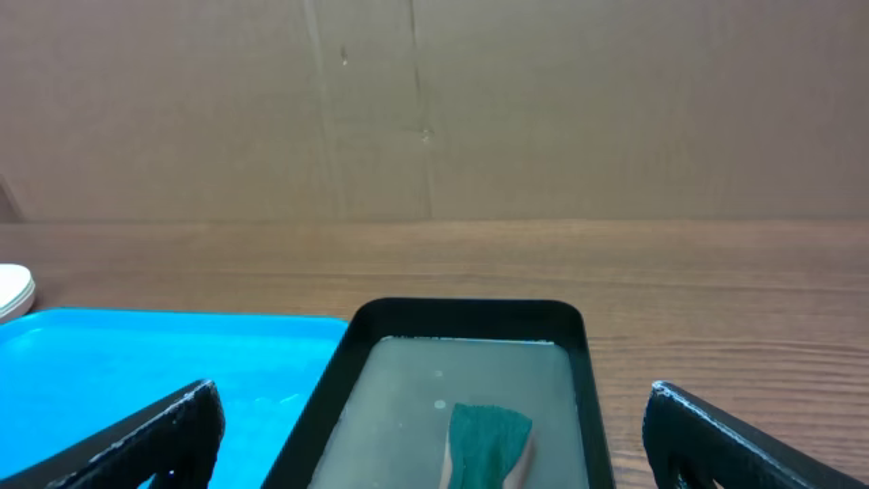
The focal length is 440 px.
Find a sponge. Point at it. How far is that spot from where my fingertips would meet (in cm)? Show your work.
Where the fingertips would meet: pixel (429, 404), depth ≈ 9.5 cm
Sponge: pixel (490, 440), depth ≈ 28.5 cm
Forward = object depth − fingertip depth = 28.5 − 9.5 = 19.0 cm
Right of the fingertips ≈ 3.9 cm
Down from the fingertips ≈ 9.4 cm
Total distance = √(forward² + right² + down²) = √(19.0² + 3.9² + 9.4²) = 21.6 cm
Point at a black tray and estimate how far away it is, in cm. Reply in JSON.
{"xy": [412, 318], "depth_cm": 39.6}
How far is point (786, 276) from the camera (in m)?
0.437
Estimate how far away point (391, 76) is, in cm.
57.5
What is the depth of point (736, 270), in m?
0.456
